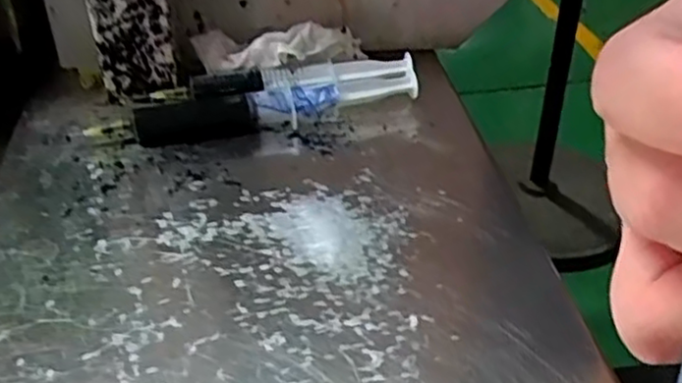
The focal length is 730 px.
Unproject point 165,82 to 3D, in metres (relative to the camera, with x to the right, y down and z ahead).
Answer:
(-0.096, -0.059, 0.395)

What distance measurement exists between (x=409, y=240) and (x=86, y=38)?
217mm

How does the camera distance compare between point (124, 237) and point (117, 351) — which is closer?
point (117, 351)

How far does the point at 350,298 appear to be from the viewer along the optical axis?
0.900 feet

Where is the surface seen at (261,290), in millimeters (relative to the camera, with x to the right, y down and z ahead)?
(-30, 38, 278)

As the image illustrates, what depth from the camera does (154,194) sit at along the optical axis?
32.7 cm

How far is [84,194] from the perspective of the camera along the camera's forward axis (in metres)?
0.328

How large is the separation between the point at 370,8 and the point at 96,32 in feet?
0.518

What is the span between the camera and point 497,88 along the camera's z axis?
233.2 cm

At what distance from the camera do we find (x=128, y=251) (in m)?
0.296

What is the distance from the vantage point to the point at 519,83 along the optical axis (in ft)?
7.792

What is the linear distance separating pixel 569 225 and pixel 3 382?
4.444 feet

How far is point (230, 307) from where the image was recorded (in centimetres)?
26.9

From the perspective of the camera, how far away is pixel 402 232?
30.6cm

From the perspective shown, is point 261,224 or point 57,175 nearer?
point 261,224

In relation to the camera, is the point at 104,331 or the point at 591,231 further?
the point at 591,231

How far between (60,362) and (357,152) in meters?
0.170

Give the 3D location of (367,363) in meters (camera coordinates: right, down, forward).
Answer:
(0.009, 0.059, 0.248)

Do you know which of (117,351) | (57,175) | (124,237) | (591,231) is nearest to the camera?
(117,351)

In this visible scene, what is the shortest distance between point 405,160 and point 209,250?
11.0 centimetres

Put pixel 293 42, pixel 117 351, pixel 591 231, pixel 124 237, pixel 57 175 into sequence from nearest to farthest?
pixel 117 351, pixel 124 237, pixel 57 175, pixel 293 42, pixel 591 231

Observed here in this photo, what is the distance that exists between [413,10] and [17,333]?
287 millimetres

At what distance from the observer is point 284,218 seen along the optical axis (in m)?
0.313
